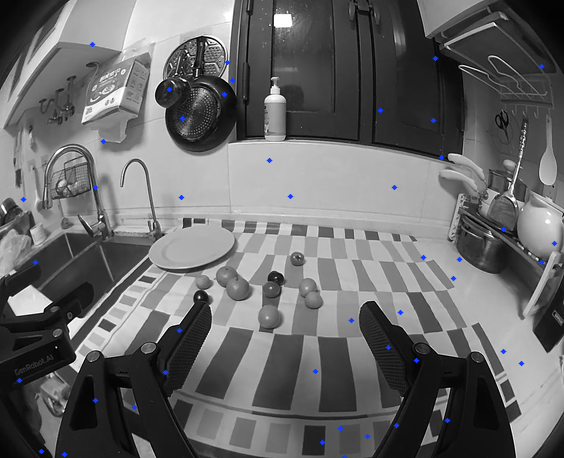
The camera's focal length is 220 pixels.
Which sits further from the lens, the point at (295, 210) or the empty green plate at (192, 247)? the point at (295, 210)
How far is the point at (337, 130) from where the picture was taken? roughly 22.1 inches
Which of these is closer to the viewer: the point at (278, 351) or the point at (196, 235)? the point at (278, 351)
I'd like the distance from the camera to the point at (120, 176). roughly 23.6 inches
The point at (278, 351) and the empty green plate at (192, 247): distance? roughly 14.1 inches
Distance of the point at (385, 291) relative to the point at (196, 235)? roughly 19.1 inches
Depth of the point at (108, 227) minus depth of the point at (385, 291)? roughly 8.8 inches
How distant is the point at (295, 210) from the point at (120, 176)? roughly 25.6 inches
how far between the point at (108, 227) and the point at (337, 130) roughly 33.3 inches
